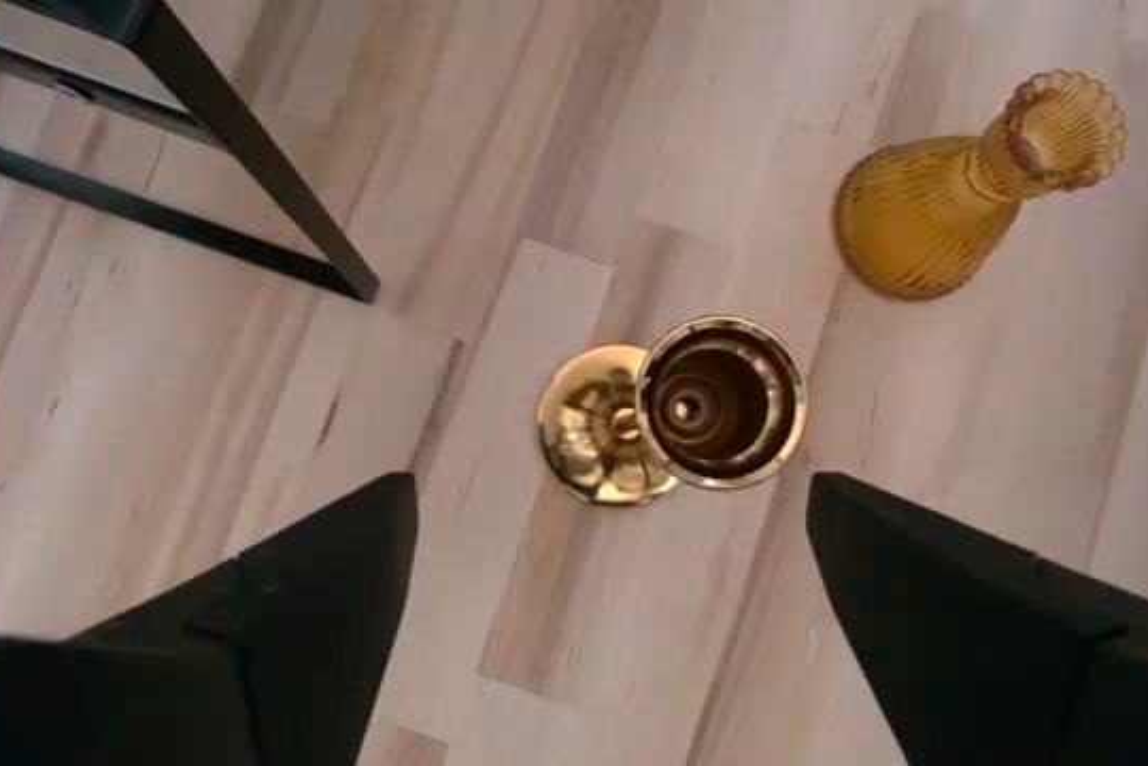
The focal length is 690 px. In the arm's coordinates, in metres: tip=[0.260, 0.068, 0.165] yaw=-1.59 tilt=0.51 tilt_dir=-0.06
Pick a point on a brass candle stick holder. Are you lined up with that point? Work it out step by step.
Brass candle stick holder: at (689, 405)
Where the gripper would land: (574, 506)
Offset right in the picture ≈ 0.017 m
Offset up in the picture ≈ 0.019 m
Picture right, in the arm's axes = (cos(yaw), sin(yaw)) = (cos(-1.59), sin(-1.59)) = (-0.019, -1.000)
Picture up, in the arm's axes = (-sin(yaw), cos(yaw)) = (1.000, -0.019)
Move = offset right × picture right + offset up × picture up = 0.017 × (-0.019, -1.000) + 0.019 × (1.000, -0.019) = (0.019, -0.017) m
Target = tip + move = (0.260, 0.068) + (0.019, -0.017) = (0.279, 0.051) m
Length of the move = √(0.019² + (-0.017)²) = 0.025 m
Lined up (within 0.02 m)? 0.025 ≥ 0.02, so no
